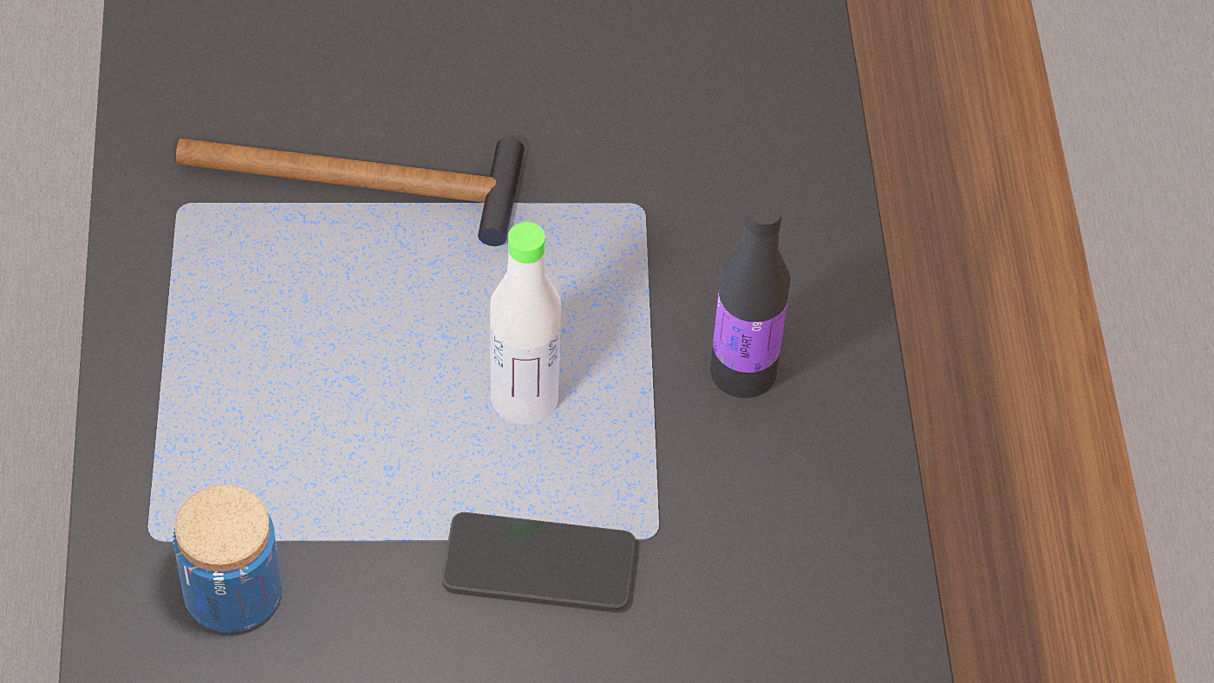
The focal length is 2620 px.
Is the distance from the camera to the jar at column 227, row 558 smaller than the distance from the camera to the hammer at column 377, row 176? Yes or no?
Yes
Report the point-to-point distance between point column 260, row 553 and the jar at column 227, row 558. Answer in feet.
0.1 feet
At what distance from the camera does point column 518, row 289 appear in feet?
7.1 feet
